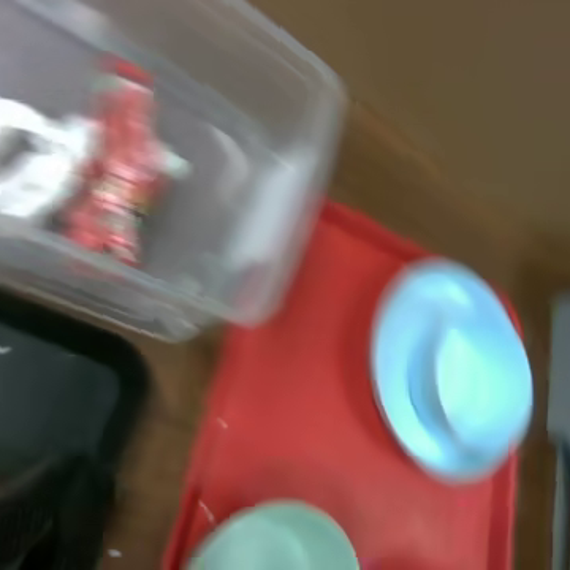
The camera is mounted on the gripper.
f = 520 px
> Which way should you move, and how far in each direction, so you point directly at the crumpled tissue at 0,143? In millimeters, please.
198 left, 19 up
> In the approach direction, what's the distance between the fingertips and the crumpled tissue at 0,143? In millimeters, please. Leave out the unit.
218
